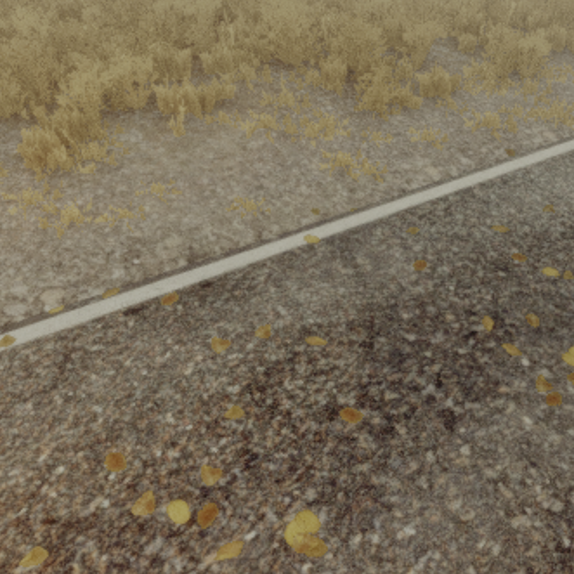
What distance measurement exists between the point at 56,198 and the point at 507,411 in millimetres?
4497

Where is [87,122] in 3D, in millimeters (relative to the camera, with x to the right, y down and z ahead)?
(-2014, -1732, 6393)

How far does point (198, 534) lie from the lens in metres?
3.28

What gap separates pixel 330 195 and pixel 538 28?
5552mm

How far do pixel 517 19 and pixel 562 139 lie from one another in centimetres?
382

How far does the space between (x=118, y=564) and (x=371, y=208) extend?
145 inches

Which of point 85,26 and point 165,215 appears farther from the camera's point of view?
point 85,26

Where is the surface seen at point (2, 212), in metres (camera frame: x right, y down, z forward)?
(-2.46, -0.66, 5.56)

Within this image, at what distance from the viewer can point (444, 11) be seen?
9.34 m

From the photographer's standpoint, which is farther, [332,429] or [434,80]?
[434,80]

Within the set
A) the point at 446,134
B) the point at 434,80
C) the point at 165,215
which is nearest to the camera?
the point at 165,215

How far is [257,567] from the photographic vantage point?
3.13m

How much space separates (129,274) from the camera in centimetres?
500

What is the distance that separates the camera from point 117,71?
6370 millimetres

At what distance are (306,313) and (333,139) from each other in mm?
2897

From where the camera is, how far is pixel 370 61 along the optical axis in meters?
7.48

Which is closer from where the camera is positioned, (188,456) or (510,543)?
(510,543)

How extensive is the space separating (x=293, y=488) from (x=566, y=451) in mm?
1866

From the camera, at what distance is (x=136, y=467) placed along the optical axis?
360cm

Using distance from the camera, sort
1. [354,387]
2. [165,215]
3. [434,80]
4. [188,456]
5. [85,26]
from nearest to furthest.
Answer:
[188,456] → [354,387] → [165,215] → [434,80] → [85,26]

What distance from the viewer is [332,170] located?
607cm

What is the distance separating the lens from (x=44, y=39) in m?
7.50

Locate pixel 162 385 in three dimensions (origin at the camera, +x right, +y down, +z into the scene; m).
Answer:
(-0.81, 0.68, 4.02)
